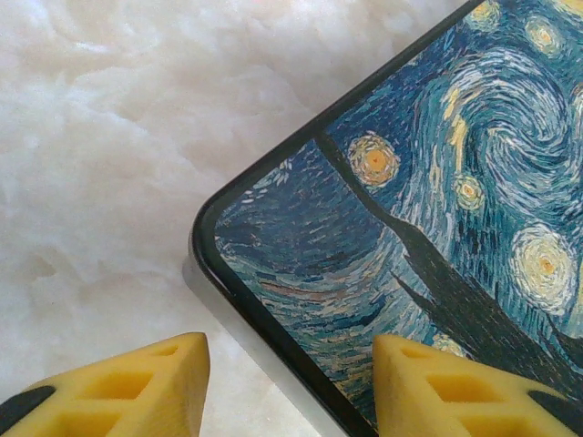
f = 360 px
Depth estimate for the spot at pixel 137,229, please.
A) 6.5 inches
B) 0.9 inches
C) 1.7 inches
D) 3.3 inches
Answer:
A
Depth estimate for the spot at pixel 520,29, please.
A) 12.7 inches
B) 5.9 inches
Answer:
B
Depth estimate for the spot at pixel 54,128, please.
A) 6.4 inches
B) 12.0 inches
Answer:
A
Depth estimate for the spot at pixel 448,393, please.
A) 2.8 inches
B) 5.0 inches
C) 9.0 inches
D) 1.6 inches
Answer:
A
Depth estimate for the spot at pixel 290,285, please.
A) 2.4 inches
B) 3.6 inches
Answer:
B
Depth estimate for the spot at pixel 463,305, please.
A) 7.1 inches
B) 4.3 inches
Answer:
B
